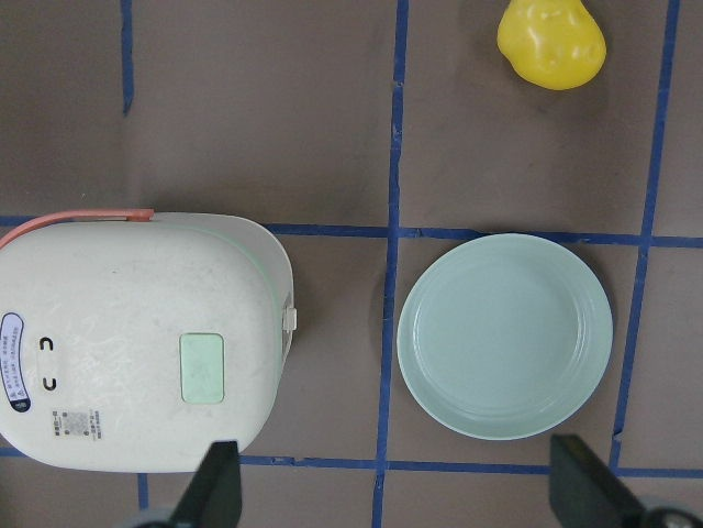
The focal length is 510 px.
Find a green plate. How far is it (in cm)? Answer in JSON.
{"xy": [506, 325], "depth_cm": 49.1}
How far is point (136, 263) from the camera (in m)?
0.30
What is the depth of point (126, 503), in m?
0.53
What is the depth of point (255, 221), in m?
0.48
